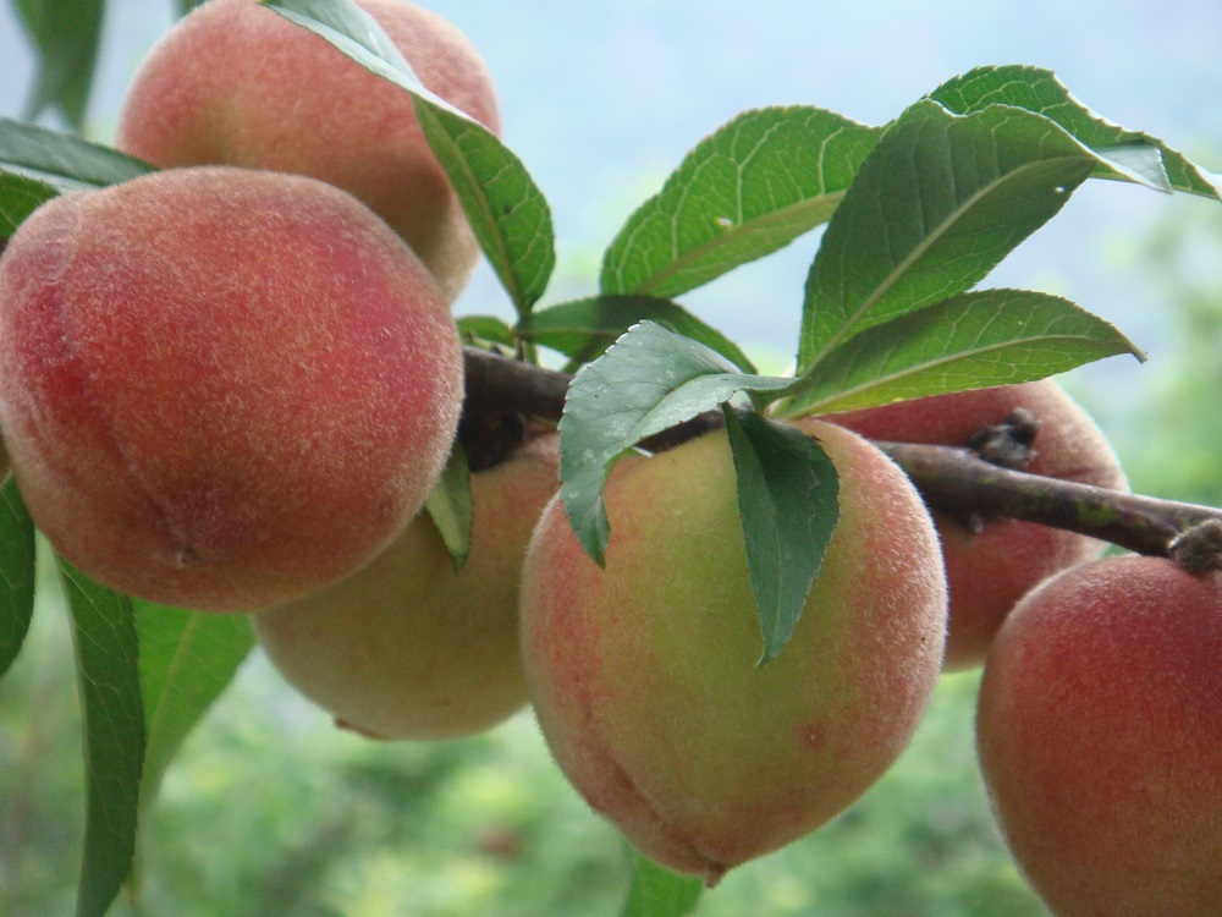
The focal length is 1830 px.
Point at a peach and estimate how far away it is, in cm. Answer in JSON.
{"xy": [702, 646], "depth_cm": 27.1}
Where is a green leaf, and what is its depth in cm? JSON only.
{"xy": [958, 352], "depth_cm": 30.1}
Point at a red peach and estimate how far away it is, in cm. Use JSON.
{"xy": [996, 539], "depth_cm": 34.7}
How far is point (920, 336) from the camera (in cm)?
30.0
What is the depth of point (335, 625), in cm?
33.7
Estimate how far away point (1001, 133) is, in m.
0.280
